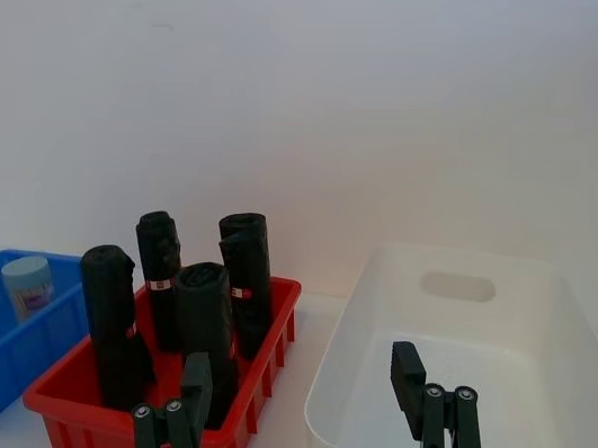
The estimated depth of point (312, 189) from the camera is 567 mm.
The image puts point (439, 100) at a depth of 487 mm.
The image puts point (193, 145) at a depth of 589 mm.
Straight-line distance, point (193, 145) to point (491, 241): 395 mm.
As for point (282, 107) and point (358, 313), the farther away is point (282, 107).
